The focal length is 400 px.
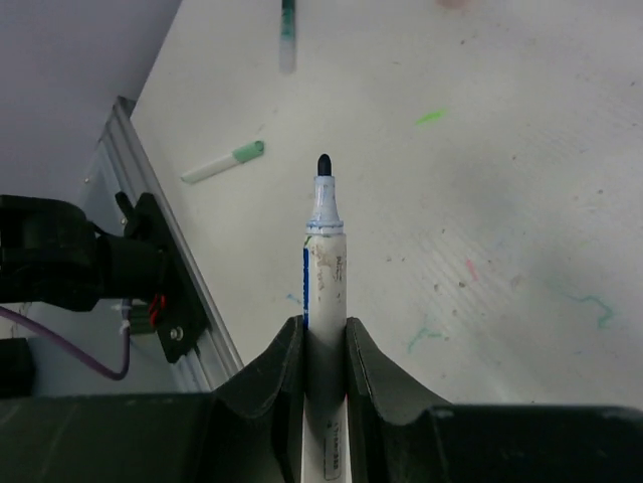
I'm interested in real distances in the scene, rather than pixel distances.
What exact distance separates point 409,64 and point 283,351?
0.728 feet

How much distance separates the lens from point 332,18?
0.31 meters

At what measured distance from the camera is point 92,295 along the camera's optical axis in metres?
0.34

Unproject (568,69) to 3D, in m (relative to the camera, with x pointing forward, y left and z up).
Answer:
(0.197, -0.120, 0.090)

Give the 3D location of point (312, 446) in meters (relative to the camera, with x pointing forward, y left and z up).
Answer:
(0.126, 0.005, -0.064)

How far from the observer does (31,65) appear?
481 mm

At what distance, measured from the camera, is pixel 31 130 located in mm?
533

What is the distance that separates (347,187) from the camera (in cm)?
28.3

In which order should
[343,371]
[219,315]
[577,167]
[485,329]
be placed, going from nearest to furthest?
[343,371], [577,167], [485,329], [219,315]

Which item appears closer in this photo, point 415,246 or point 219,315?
point 415,246

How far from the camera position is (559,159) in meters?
0.20

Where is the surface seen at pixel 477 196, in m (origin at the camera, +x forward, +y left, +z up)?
(0.221, -0.083, 0.029)

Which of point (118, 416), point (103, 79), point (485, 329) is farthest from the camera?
point (103, 79)

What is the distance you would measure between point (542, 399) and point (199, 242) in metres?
0.33

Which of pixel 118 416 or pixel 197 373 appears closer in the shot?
pixel 118 416

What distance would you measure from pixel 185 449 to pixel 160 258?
40.3 centimetres

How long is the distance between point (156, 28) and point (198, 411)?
2.008 feet

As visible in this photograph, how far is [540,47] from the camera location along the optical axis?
0.678 feet

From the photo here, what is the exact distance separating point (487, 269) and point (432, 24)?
15.8cm

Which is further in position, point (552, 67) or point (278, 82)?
point (278, 82)

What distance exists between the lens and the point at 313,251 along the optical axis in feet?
0.40

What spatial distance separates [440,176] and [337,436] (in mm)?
164

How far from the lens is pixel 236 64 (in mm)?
385
